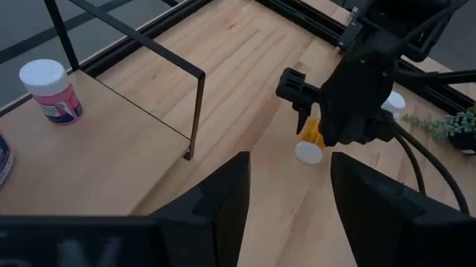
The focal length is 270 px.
**Question:** If the bottle at x=43, y=75 and the ribbed white cap at x=394, y=104 swapped places, would the bottle at x=43, y=75 end up farther from the camera than it is now?
**Answer:** yes

**Question:** Exchanging the ribbed white cap at x=394, y=104 with the bottle at x=43, y=75, does the ribbed white cap at x=394, y=104 travel toward the image's right or left side?
**Answer:** left

**Question:** Is a small leftward camera yaw a good way to centre the bottle at x=43, y=75?
**Answer:** yes

**Question:** Does the bottle at x=43, y=75 fall short of being as far from the camera as the ribbed white cap at x=394, y=104?
**Answer:** yes

